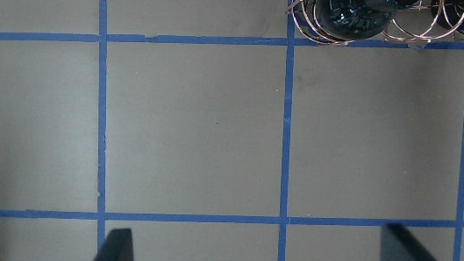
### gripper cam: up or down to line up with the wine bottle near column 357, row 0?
up

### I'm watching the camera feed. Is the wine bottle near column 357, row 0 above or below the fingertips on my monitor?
above

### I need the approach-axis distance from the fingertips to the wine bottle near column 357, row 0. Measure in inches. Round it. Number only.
7

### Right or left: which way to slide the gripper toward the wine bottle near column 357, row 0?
right

